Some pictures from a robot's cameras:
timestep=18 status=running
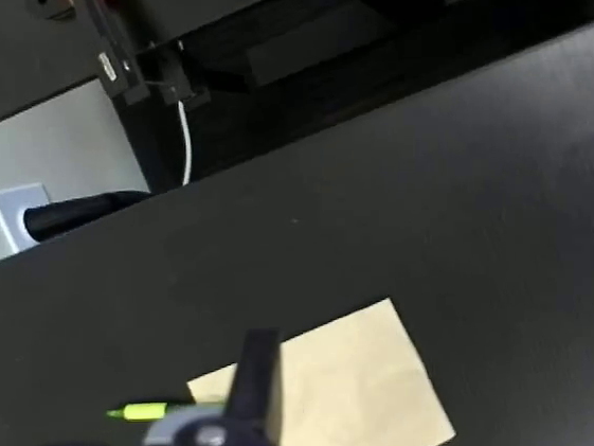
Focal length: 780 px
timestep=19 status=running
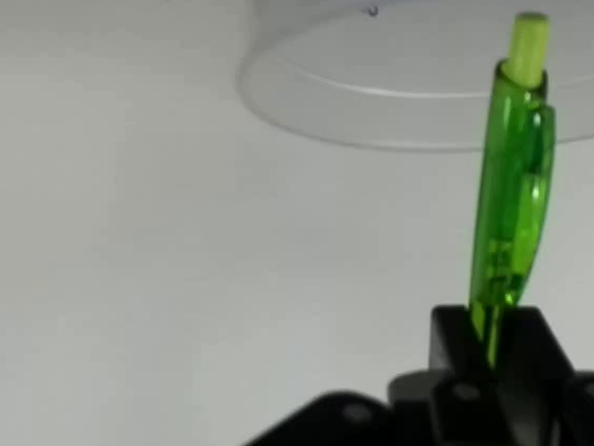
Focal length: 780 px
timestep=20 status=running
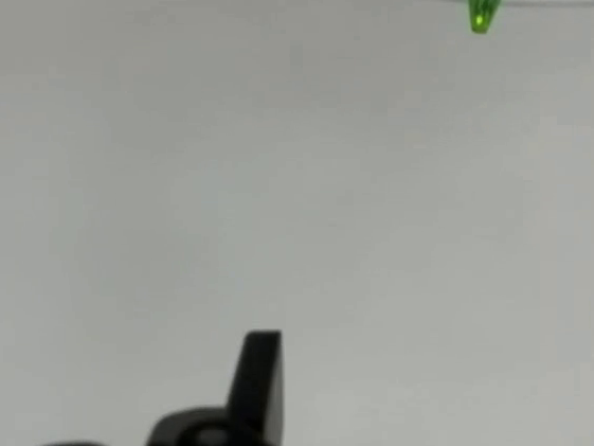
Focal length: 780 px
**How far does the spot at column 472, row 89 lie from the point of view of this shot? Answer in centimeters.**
The spot at column 472, row 89 sits about 39.5cm away.

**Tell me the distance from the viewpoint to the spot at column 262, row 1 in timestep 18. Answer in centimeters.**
52.3cm from the camera.

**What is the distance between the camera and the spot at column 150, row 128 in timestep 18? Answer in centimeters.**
I'd say 169.0cm.

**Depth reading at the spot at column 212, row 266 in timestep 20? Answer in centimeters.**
About 40.5cm.

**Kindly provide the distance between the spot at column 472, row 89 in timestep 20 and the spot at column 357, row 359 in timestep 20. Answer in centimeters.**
The distance is about 15.2cm.

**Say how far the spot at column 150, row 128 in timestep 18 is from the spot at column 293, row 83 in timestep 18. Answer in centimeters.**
About 32.2cm.

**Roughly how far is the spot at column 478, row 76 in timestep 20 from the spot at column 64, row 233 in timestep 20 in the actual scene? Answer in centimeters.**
Roughly 22.4cm in a straight line.

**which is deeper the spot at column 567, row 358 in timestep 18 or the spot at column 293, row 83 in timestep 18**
That's the spot at column 293, row 83 in timestep 18.

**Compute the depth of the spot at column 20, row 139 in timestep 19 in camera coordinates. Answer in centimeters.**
Its depth is about 39.8cm.

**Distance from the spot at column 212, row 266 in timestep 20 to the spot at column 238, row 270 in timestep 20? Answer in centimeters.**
It comes to 1.4cm.

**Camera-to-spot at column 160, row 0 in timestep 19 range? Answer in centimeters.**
The camera is 39.8cm from the spot at column 160, row 0 in timestep 19.

